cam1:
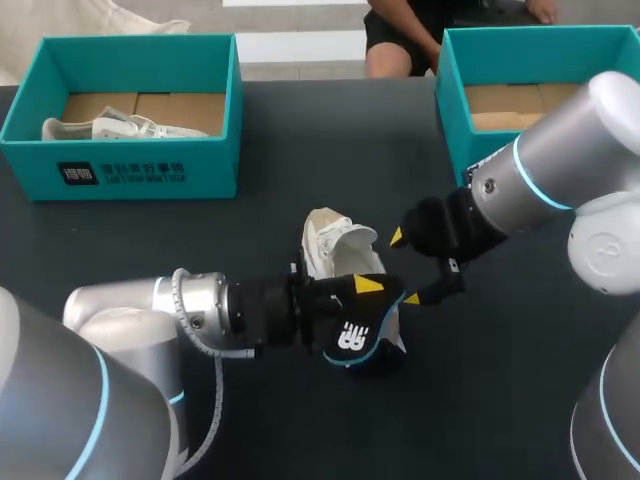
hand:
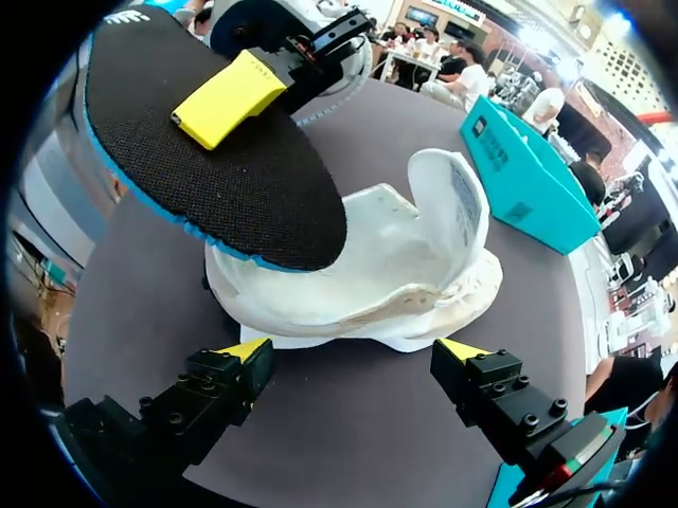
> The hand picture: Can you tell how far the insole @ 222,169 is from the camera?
2.3 inches
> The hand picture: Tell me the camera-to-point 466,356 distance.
3.3 inches
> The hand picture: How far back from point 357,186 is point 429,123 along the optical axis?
7.2 inches
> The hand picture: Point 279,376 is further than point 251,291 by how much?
2.5 inches
